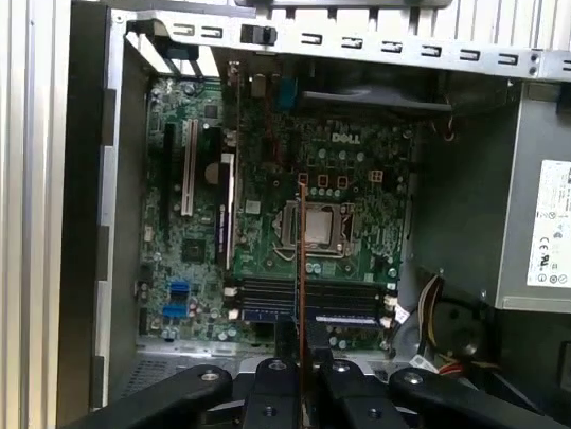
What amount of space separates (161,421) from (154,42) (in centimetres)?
21.7

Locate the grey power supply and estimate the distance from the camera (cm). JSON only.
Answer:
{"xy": [535, 130], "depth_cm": 25.8}

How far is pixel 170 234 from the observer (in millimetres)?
384

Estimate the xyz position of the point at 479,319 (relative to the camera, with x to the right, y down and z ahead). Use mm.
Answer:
(195, 106, 432)

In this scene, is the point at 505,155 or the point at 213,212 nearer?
the point at 505,155

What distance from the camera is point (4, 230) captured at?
0.39 meters

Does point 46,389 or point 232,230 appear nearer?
point 232,230

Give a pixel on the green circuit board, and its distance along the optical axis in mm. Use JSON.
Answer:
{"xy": [371, 177], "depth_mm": 390}

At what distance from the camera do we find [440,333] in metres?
0.43

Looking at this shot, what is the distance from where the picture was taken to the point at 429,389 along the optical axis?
0.11 metres

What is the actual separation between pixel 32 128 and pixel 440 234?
0.38 metres

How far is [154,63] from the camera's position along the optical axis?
1.088 ft

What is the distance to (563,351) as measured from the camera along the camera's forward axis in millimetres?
278

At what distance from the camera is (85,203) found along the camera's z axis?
22.5 centimetres

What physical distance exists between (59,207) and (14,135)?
0.08 meters

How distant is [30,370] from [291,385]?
15.91 inches

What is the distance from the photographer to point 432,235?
14.32 inches

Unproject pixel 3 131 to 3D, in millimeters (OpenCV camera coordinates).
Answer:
(-264, -77, 375)
